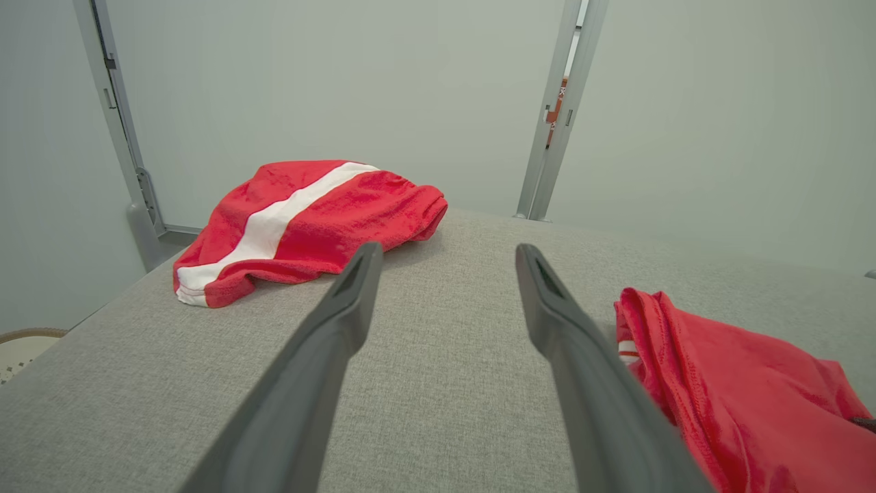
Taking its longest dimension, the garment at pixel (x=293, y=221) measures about 249 millimetres.
